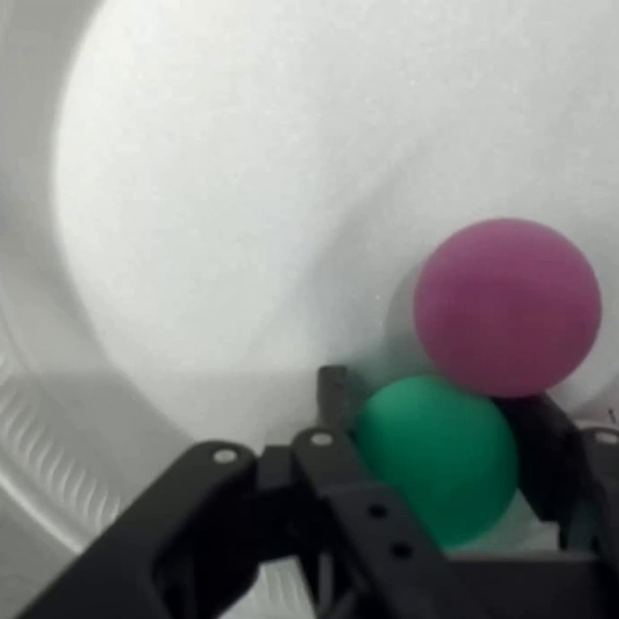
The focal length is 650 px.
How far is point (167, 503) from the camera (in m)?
0.106
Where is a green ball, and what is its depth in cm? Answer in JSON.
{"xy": [436, 472], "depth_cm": 14.3}
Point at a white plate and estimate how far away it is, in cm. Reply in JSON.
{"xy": [259, 178], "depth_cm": 16.3}
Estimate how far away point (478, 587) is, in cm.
9.0
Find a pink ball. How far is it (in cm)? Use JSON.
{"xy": [507, 307], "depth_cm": 13.4}
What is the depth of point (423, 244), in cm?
16.5
